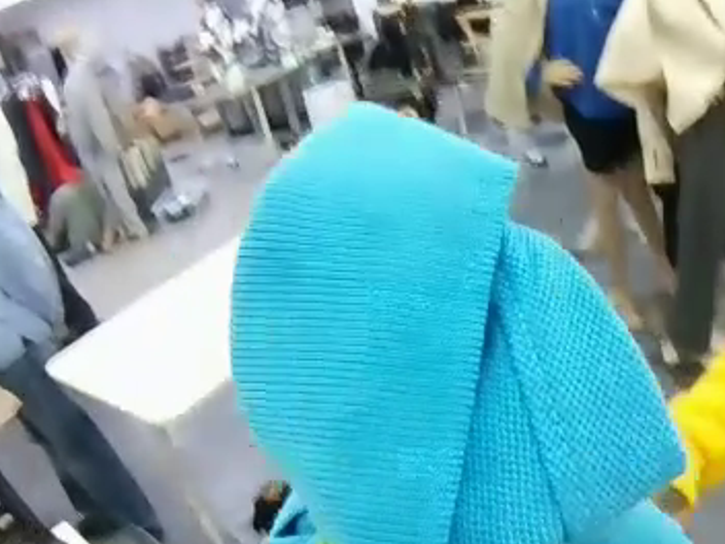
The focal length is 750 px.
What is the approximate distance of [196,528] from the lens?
8.338ft

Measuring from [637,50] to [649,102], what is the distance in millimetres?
165

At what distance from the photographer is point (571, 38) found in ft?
7.611

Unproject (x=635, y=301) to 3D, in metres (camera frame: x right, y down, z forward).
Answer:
(1.067, 0.108, 2.807)

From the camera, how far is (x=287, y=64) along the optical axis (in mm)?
6166

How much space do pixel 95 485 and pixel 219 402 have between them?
106.8 cm

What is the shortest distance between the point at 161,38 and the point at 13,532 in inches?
171.01

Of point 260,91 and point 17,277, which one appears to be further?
point 260,91

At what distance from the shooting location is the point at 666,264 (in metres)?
2.815

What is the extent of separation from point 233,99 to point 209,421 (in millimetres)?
3686

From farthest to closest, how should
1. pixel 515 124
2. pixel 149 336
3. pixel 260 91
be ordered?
1. pixel 260 91
2. pixel 515 124
3. pixel 149 336

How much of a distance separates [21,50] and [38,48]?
134 mm

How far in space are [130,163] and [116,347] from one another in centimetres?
398.2

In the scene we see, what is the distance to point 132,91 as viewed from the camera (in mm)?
5750

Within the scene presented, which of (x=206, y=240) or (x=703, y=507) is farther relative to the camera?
(x=206, y=240)

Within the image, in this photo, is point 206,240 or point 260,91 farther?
point 260,91

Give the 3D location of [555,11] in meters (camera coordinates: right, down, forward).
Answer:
(0.624, -0.880, 2.349)

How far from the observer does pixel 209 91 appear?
239.77 inches

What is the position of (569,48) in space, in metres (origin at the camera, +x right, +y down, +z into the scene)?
(0.666, -0.745, 2.333)

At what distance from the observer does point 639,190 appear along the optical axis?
2.559 m

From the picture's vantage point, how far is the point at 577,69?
2.316 metres

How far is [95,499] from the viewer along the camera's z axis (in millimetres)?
2303

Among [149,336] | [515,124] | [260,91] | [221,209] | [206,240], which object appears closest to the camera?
[149,336]
